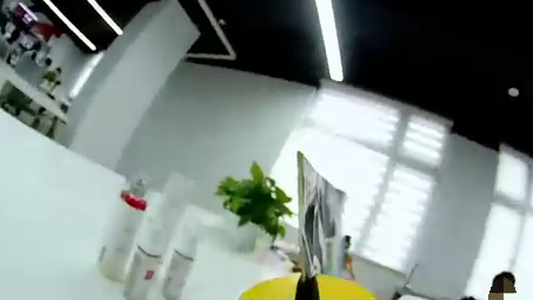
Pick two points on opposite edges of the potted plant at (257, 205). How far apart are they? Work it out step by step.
Actual span ≈ 29.9 cm
Edges: (246, 179), (272, 240)
Span in the image = √((272 - 246)² + (240 - 179)²) = 66 px
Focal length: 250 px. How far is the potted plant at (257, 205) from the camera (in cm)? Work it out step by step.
Distance = focal length · actual span / span in the image = 250 · 29.9 / 66 = 113.3 cm
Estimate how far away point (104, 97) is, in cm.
194.3
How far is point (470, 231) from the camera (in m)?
2.097
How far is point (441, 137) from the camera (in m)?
2.564
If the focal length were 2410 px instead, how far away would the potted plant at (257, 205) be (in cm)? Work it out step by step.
Distance = focal length · actual span / span in the image = 2410 · 29.9 / 66 = 1091.8 cm
